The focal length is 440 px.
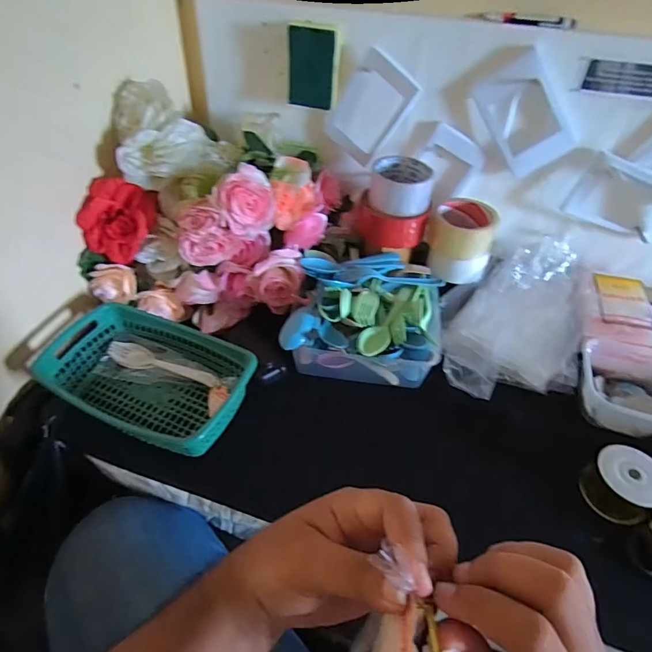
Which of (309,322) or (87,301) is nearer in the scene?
(309,322)

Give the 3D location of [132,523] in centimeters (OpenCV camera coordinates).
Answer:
(-22.6, 23.1, 50.8)

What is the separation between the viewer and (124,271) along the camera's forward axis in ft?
2.009

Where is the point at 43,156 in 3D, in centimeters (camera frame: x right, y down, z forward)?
(-34.1, -20.4, 52.6)

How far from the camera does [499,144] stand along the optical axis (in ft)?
2.051

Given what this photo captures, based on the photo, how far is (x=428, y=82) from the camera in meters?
0.606

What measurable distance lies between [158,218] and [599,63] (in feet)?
1.983

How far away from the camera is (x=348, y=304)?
22.04 inches

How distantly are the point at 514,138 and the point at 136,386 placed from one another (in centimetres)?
62.2

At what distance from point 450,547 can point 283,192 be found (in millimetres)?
487

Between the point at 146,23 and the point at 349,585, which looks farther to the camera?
the point at 146,23

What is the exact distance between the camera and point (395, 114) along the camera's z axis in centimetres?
62.9

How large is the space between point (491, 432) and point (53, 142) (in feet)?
2.152

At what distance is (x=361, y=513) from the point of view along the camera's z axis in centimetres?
24.1

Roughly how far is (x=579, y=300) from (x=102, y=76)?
724mm

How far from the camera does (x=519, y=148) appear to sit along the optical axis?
61.8 centimetres

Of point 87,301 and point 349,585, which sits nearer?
point 349,585

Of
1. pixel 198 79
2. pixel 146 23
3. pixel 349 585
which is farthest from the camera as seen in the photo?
pixel 198 79

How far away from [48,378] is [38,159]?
26.4cm

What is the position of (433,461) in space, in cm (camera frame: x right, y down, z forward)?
(13.5, 16.9, 54.6)

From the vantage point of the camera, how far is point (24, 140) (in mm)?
502

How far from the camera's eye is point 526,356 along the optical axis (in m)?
0.600

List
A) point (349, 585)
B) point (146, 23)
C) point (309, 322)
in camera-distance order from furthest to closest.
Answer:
point (146, 23) → point (309, 322) → point (349, 585)
